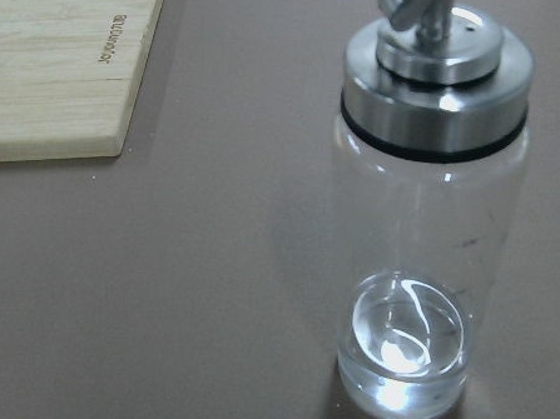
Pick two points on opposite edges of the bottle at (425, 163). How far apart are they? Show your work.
Real size: about 5.5 cm
Endpoints: (334, 158), (524, 170)
Apparent size = sqrt((524 - 334)^2 + (170 - 158)^2) = 190 px
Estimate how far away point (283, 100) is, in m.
0.414
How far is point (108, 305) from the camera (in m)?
0.298
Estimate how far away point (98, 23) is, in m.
0.462
